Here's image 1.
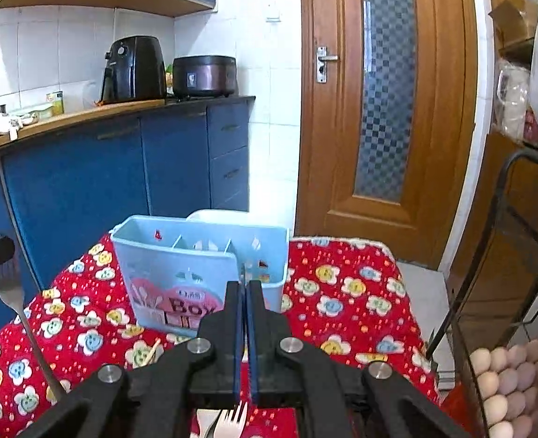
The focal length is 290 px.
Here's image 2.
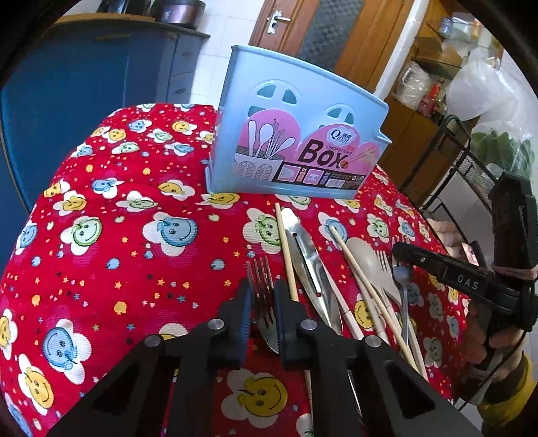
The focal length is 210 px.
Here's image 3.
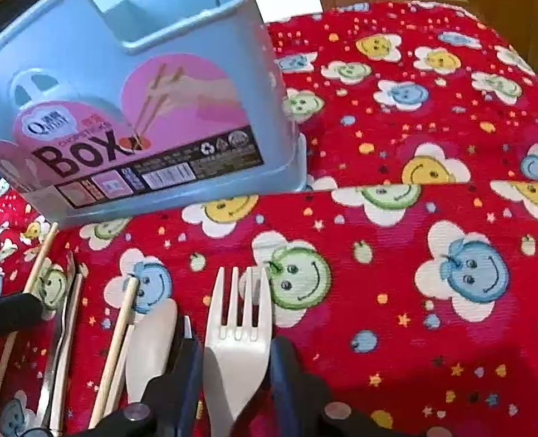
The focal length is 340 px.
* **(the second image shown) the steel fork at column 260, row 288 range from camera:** 12 cm.
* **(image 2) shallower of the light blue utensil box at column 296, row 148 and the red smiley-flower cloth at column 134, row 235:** The red smiley-flower cloth.
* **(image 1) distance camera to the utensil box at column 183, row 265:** 28 cm.
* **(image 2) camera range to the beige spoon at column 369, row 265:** 18 cm.
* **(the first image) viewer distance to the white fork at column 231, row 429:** 22 cm.
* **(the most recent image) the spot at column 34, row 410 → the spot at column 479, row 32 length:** 44 cm.
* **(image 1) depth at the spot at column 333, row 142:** 137 cm.
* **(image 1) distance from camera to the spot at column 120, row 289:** 40 cm.
